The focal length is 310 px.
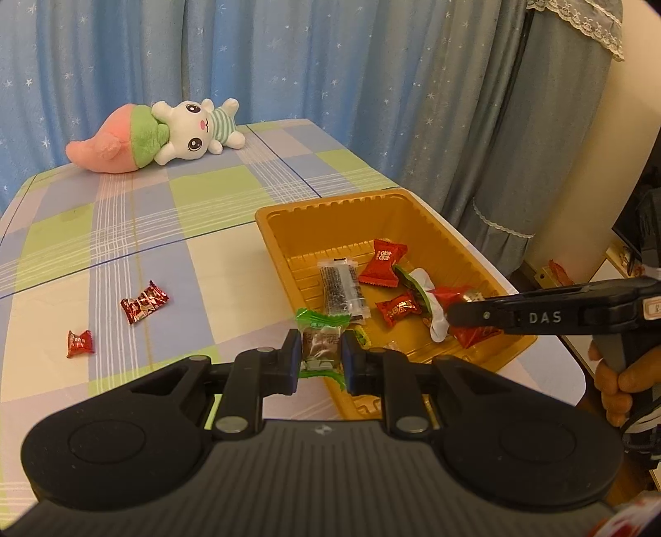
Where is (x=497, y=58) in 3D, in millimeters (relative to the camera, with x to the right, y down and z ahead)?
(712, -832, 905)

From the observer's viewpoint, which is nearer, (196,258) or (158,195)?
(196,258)

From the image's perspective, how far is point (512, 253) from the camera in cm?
129.7

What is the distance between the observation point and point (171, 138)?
50.8 cm

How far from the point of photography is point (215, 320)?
30.9cm

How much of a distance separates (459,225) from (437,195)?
0.686ft

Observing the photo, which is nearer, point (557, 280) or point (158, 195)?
point (158, 195)

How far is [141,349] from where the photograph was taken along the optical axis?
269mm

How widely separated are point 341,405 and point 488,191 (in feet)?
4.355

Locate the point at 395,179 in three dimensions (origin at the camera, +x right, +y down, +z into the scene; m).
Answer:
(0.326, -0.371, 1.327)

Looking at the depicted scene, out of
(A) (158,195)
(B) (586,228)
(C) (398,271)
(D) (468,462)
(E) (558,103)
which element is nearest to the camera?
(D) (468,462)

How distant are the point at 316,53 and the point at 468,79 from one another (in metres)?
0.651

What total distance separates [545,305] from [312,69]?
91.3 cm

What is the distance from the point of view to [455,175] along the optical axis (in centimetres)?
132.5

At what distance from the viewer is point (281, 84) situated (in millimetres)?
737

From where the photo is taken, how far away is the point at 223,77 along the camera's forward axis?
70.0 centimetres

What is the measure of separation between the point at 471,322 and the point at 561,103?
115.4 cm

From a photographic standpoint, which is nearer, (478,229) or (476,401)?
(476,401)

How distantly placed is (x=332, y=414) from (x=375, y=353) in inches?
7.01

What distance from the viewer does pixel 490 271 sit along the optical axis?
1.339 ft

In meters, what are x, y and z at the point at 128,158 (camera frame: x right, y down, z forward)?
(-0.357, -0.189, 0.463)

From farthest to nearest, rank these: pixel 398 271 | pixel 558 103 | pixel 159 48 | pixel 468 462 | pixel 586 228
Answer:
pixel 586 228, pixel 558 103, pixel 159 48, pixel 398 271, pixel 468 462

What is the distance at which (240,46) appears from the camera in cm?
65.7
